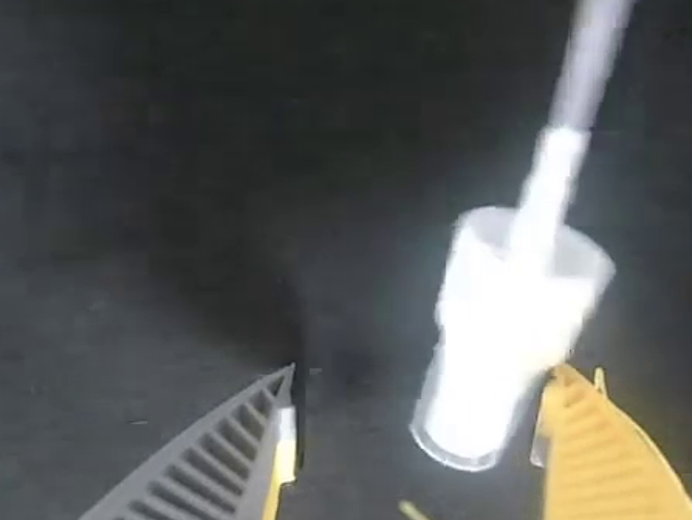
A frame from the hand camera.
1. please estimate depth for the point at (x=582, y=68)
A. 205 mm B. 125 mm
B.
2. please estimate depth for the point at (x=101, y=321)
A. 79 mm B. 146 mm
B.
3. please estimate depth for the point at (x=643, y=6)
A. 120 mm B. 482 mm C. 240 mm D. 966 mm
A.
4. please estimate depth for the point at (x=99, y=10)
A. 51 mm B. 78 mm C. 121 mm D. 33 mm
C.
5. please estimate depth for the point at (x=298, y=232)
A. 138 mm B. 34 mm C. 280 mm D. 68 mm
A.
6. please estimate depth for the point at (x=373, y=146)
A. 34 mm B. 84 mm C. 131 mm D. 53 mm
C.
